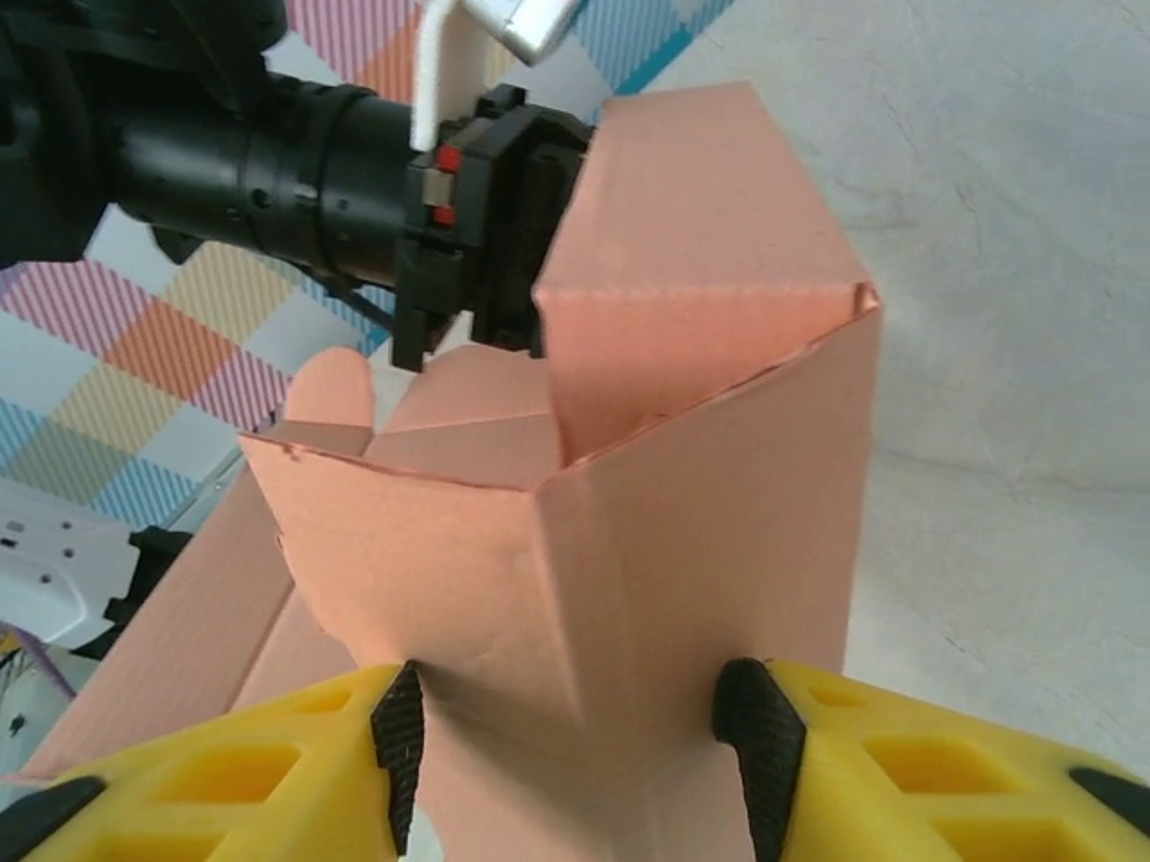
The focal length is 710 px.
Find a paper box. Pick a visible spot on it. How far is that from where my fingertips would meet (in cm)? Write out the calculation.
Where the fingertips would meet: at (578, 699), depth ≈ 9.3 cm
Paper box: at (581, 528), depth ≈ 6.7 cm
Forward = object depth − fingertip depth = 6.7 − 9.3 = -2.6 cm
Right of the fingertips ≈ 0.0 cm
Down from the fingertips ≈ -2.6 cm
Total distance = √(forward² + right² + down²) = √((-2.6)² + 0.0² + (-2.6)²) = 3.7 cm
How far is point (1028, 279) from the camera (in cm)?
33.2
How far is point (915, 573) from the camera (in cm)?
30.2
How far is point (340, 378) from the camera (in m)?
0.252
